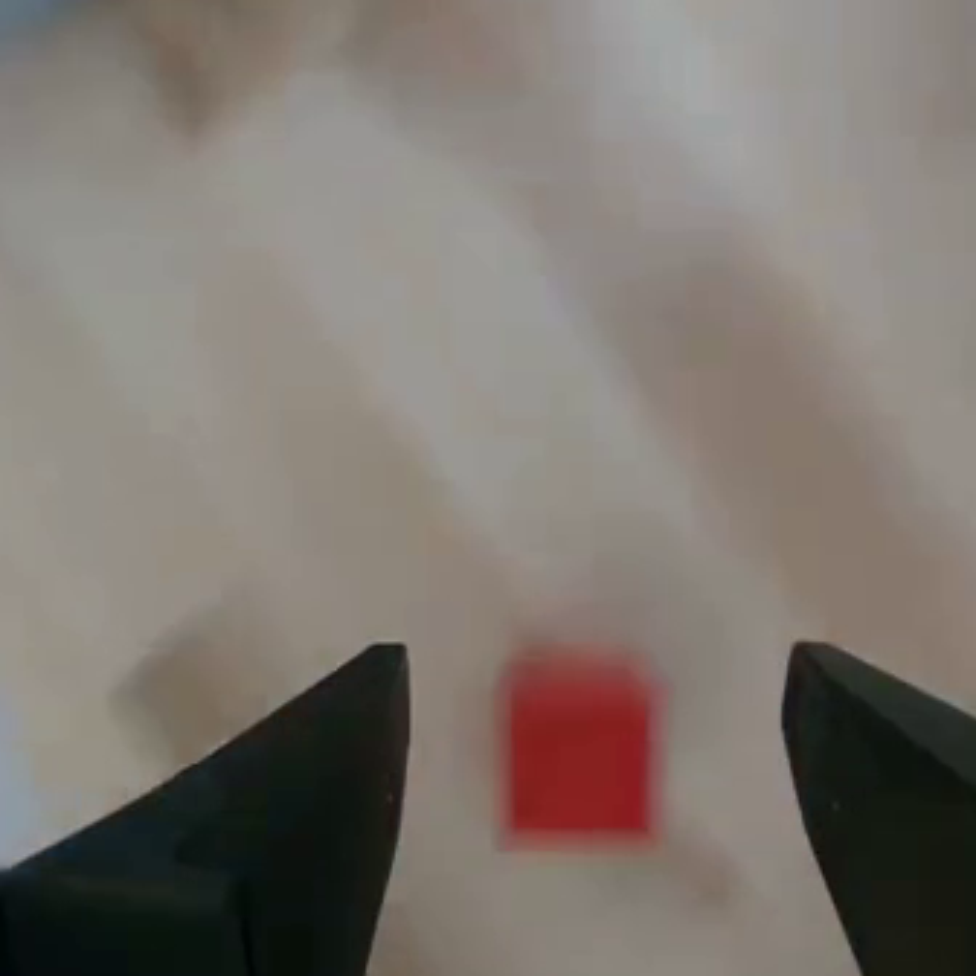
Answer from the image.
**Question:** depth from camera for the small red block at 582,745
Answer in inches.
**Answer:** 7.1

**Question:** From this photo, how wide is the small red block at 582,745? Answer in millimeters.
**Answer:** 29

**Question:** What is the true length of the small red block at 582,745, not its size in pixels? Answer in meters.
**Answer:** 0.041

